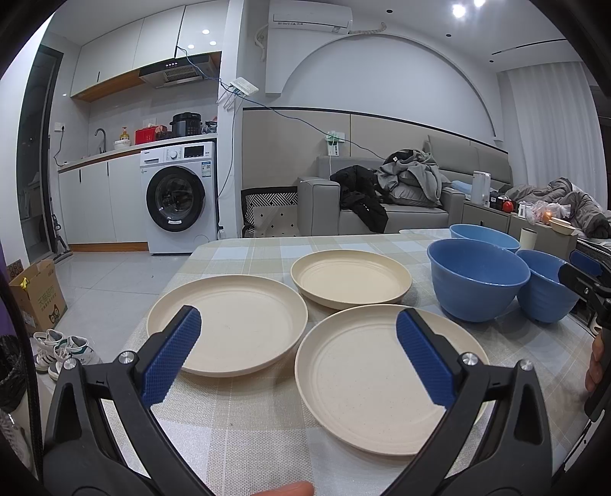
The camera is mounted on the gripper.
Measured from the camera, pixel (362, 84) sits behind pixel (249, 405) by 1.91 metres.
Pixel (272, 203) has a depth from the camera of 2.52 metres.
The direct distance between pixel (133, 90) and pixel (252, 163) works out to 1.97 metres.
The photo places pixel (249, 234) at a depth of 2.63 metres.
The distance between the lens and pixel (252, 163) is 2.31 metres.
